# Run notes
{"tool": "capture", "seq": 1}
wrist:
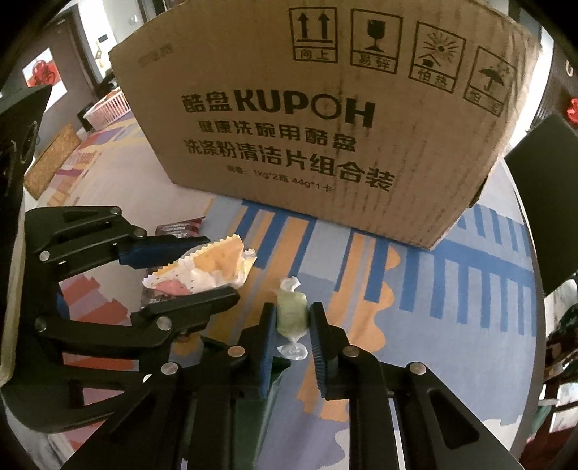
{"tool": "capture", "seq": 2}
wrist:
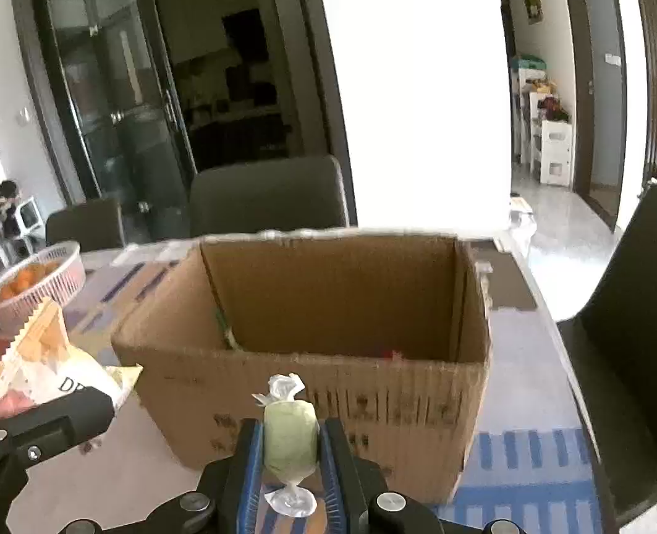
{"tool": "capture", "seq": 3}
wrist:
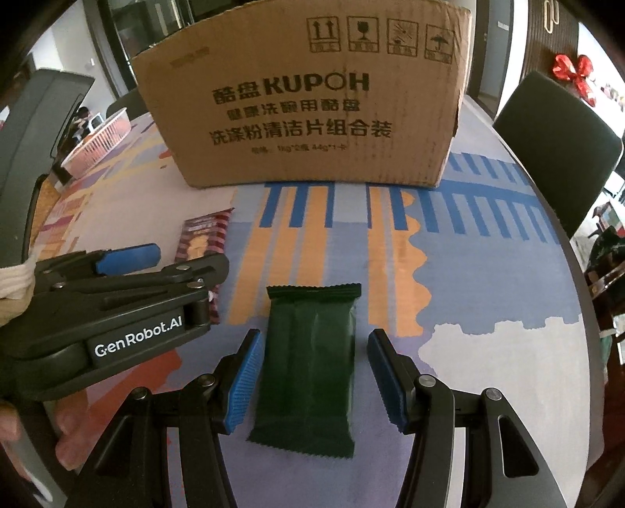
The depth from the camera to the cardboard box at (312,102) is 12.5 cm.
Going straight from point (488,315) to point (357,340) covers 8.7 cm.
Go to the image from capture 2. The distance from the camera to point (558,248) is 205.5 cm.
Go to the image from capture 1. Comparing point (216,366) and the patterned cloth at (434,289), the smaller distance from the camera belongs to point (216,366).
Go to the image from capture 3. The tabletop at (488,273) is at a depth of 13.5 cm.
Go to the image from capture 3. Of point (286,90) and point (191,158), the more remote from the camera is point (191,158).
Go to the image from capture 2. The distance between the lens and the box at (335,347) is 35.8 cm.
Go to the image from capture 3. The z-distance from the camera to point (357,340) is 12.6 cm.
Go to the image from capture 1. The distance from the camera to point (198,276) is 9.6 cm.
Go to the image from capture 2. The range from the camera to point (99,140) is 165.8 cm.
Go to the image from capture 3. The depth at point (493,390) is 6.2 cm.
